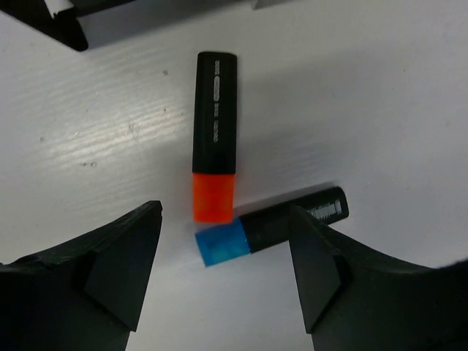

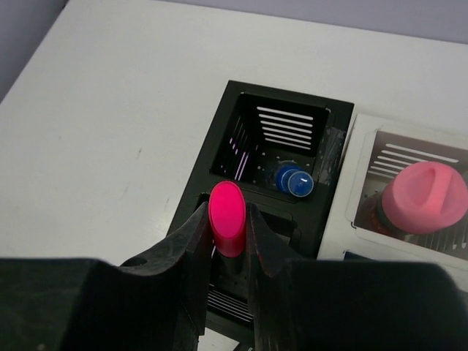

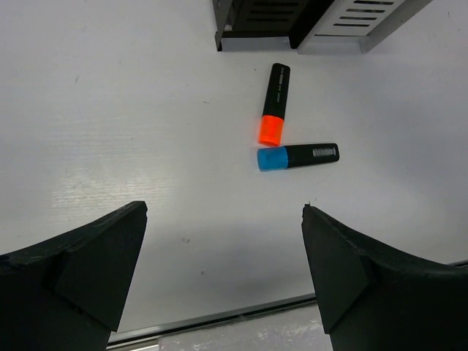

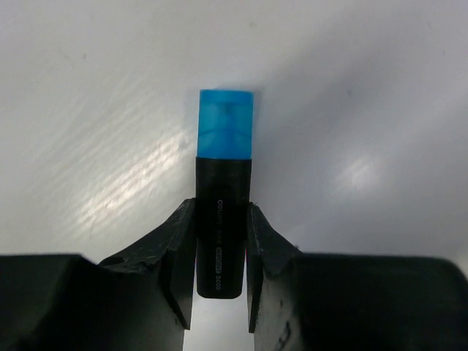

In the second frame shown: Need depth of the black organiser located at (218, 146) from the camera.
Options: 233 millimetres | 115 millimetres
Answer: 233 millimetres
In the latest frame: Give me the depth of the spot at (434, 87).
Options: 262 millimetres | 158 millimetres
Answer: 158 millimetres
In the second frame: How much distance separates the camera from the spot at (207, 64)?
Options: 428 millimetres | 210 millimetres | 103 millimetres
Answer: 428 millimetres
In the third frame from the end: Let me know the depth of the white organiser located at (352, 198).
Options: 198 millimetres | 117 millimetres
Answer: 198 millimetres
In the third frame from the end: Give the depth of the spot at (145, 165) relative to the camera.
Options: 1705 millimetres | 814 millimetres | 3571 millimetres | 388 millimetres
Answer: 388 millimetres
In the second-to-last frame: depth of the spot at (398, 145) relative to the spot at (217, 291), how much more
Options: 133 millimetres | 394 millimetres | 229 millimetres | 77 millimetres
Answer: 77 millimetres
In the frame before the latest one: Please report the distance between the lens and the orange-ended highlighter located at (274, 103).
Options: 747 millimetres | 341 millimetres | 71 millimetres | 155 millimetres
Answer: 341 millimetres
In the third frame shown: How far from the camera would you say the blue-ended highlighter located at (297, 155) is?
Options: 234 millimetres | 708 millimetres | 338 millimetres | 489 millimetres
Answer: 338 millimetres
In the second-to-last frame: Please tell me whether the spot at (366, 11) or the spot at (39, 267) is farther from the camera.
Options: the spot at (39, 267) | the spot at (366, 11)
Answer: the spot at (366, 11)
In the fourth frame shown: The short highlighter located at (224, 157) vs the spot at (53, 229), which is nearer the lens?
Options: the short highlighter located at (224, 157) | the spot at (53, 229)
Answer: the short highlighter located at (224, 157)
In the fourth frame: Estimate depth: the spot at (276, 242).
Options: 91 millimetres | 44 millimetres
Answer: 91 millimetres
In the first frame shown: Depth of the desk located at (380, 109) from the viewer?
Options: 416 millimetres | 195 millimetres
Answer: 195 millimetres
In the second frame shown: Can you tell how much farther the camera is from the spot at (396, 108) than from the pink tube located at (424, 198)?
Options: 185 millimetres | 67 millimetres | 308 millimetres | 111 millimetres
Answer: 185 millimetres
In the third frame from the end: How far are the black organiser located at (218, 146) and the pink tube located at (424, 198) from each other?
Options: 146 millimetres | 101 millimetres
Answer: 146 millimetres
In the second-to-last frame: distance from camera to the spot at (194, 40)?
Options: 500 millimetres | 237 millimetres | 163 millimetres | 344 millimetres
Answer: 344 millimetres
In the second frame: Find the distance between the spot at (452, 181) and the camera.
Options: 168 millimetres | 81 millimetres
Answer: 168 millimetres
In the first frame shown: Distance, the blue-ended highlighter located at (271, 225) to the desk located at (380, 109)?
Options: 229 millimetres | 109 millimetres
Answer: 109 millimetres
